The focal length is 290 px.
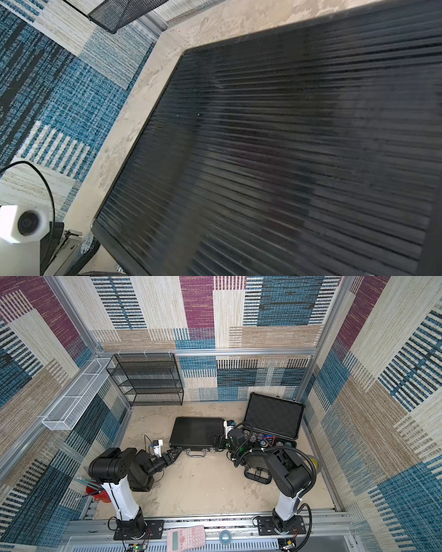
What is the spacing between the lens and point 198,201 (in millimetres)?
213

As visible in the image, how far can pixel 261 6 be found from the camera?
411 millimetres

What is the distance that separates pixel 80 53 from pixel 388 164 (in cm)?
67.5

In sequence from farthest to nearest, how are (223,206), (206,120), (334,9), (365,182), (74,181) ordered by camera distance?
(74,181)
(334,9)
(206,120)
(223,206)
(365,182)

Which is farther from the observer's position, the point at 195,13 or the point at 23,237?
the point at 195,13

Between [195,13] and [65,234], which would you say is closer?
[65,234]

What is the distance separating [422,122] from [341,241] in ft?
0.202

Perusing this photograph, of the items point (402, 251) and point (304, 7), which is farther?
point (304, 7)

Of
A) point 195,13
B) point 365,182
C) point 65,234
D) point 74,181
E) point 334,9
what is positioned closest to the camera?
point 365,182

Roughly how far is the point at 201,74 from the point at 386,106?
201 millimetres

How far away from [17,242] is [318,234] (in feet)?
0.931

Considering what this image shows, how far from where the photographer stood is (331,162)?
0.484ft

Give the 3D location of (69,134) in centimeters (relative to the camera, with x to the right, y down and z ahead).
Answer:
(-30.0, -0.5, 66.0)

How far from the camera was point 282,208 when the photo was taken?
0.156 metres

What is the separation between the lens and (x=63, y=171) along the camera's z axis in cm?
65.4

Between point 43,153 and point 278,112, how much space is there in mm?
581

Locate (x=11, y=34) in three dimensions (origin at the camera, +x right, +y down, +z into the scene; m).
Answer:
(-0.369, -0.172, 0.607)

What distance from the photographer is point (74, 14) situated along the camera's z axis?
0.665 m

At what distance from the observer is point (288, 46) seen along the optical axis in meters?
0.226

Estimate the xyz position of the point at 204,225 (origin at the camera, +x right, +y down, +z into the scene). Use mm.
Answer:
(-9, 54, 196)

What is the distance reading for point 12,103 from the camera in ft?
1.993

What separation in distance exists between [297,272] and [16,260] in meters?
0.279

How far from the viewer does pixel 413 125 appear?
123 mm
